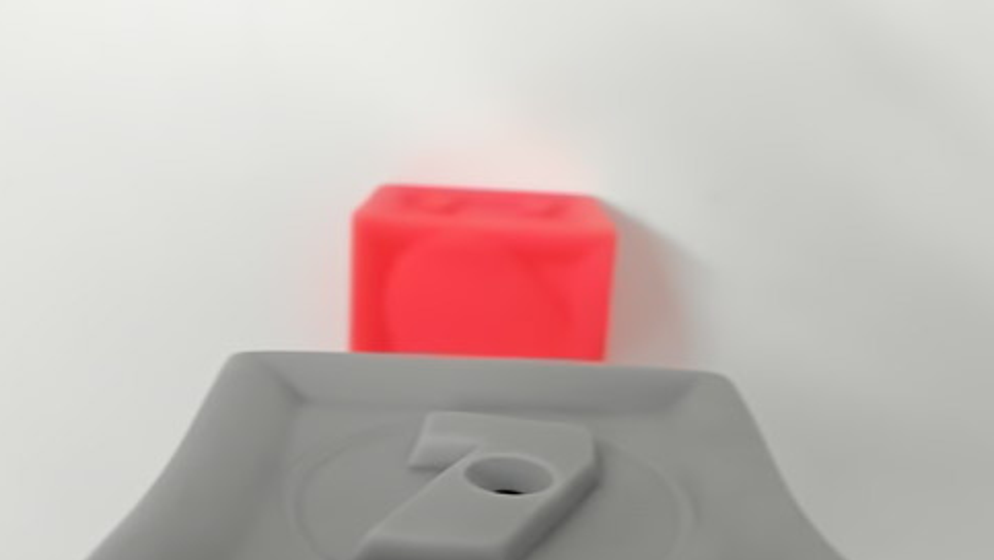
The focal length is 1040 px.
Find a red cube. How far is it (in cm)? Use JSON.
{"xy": [494, 272], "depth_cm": 21.3}
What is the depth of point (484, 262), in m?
0.212
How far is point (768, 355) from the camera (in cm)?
27.0
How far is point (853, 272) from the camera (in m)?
0.264
